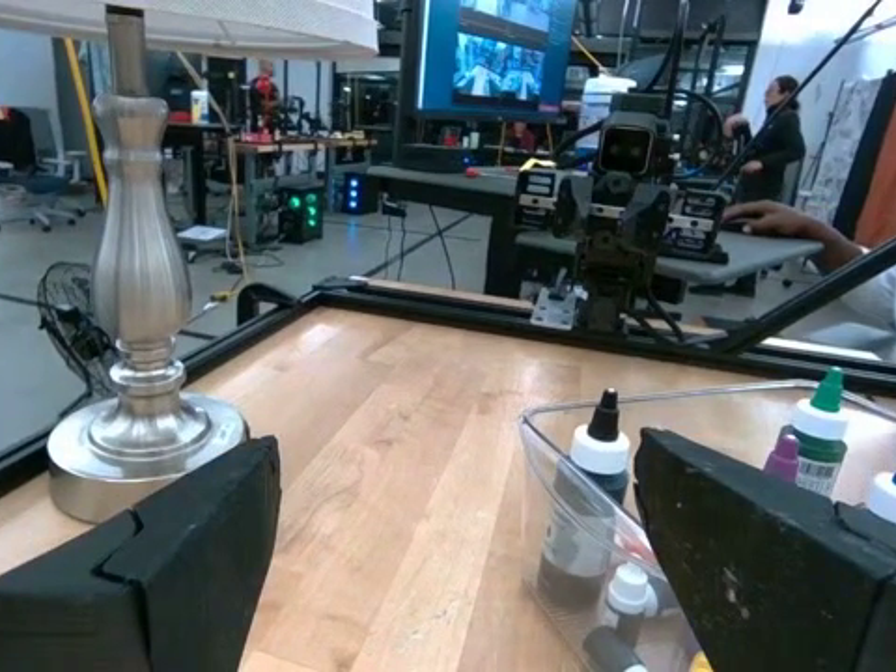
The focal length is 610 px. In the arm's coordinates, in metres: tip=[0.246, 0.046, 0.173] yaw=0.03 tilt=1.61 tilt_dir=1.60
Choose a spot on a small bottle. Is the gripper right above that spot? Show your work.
Small bottle: pixel (816, 420)
Spot straight below the gripper: below the picture
Gap right in the picture ≈ 0.211 m
Gap up in the picture ≈ 0.185 m
Picture right, in the arm's axes = (cos(yaw), sin(yaw)) = (cos(0.03), sin(0.03)) = (1.000, 0.030)
Picture up, in the arm's axes = (-sin(yaw), cos(yaw)) = (-0.030, 1.000)
Move = gap right * picture right + gap up * picture up = 0.211 * (1.000, 0.030) + 0.185 * (-0.030, 1.000) = (0.205, 0.191) m
Goal = tip + move = (0.246, 0.046) + (0.205, 0.191) = (0.451, 0.237) m
Distance to move = sqrt(0.205^2 + 0.191^2) = 0.280 m
Lined up (within 0.02 m)? 0.280 >= 0.02, so no
